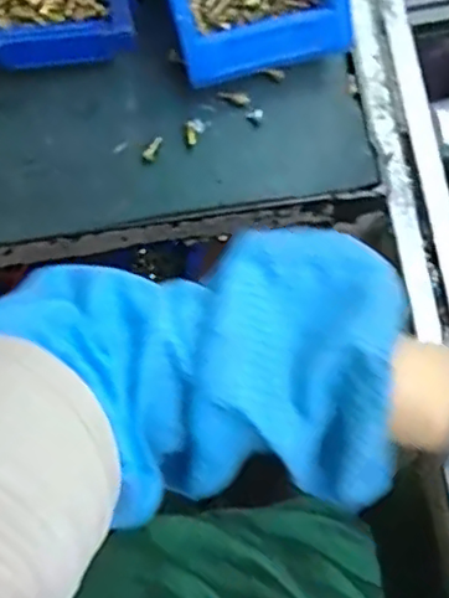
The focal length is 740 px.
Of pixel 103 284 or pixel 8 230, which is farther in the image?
pixel 8 230

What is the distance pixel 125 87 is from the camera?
49.5 centimetres

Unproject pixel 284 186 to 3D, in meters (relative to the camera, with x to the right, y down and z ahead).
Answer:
(0.039, -0.072, 0.473)

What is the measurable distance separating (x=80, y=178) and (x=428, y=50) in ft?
2.728

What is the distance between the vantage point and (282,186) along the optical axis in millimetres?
473

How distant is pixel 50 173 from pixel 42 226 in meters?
0.039

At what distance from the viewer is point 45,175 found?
48.4 cm

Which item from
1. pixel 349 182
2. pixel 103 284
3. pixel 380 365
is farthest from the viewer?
pixel 349 182

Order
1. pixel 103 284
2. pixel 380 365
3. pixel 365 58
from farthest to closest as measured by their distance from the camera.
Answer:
pixel 365 58
pixel 103 284
pixel 380 365

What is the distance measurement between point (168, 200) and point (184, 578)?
238mm

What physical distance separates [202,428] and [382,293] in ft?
0.320

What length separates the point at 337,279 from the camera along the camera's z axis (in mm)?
323

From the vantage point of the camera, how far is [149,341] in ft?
1.028

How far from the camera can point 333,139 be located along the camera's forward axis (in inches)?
18.65

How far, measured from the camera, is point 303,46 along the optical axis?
0.468m

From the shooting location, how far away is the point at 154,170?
479 mm

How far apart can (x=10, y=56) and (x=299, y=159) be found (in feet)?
0.630

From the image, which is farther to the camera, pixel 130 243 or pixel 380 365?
pixel 130 243

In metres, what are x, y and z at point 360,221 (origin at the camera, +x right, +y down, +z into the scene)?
(0.092, -0.052, 0.496)

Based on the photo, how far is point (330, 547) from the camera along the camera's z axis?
21.05 inches

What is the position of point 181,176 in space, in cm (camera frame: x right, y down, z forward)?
(-2.7, -7.8, 47.7)

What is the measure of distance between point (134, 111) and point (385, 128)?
0.550 ft

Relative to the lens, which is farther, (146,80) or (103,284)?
(146,80)
